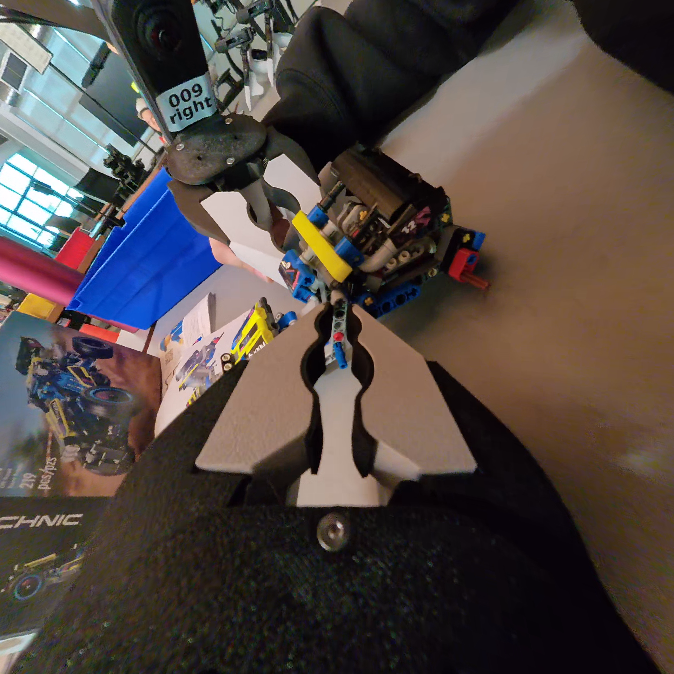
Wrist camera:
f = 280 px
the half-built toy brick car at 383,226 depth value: 0.12 m
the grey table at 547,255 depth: 0.14 m
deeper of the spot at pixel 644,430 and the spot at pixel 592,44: the spot at pixel 592,44
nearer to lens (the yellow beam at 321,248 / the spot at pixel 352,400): the yellow beam at 321,248
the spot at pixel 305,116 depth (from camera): 0.25 m
